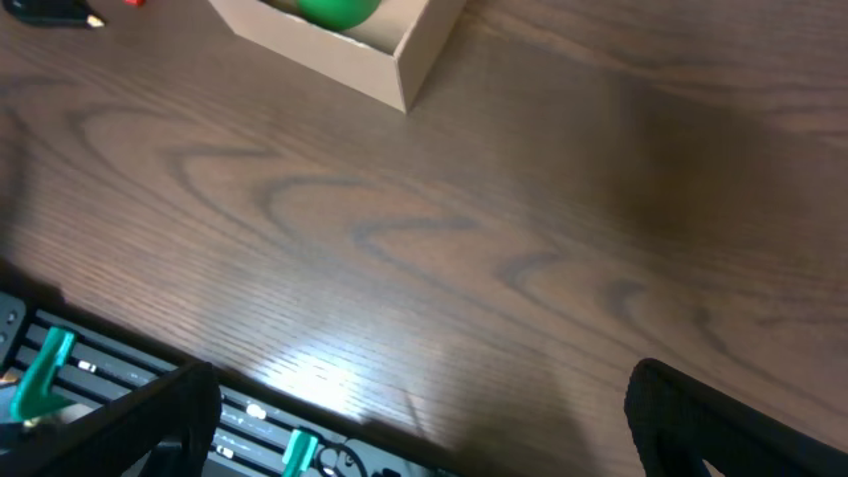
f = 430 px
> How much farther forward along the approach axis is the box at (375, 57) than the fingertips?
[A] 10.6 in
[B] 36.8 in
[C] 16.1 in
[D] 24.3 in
[A]
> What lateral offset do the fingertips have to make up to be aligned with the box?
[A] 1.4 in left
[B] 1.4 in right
[A]
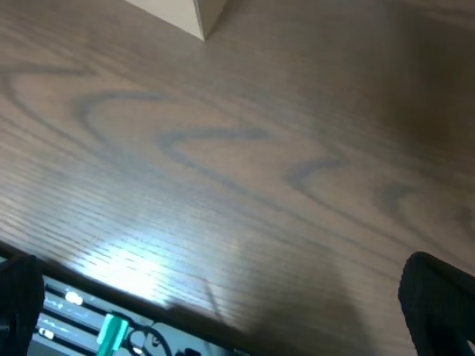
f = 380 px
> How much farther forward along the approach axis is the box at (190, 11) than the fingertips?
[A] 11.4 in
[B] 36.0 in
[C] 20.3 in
[A]
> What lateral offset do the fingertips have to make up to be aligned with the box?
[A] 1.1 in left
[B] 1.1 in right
[A]
